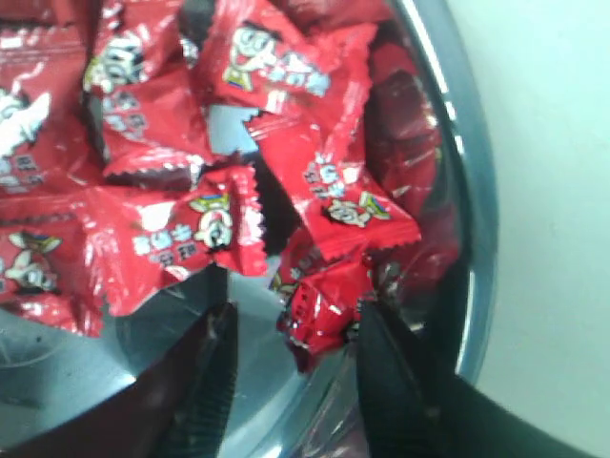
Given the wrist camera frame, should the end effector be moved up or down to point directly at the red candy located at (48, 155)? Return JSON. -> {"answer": "up"}
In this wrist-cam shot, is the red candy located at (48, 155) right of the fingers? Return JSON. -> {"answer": false}
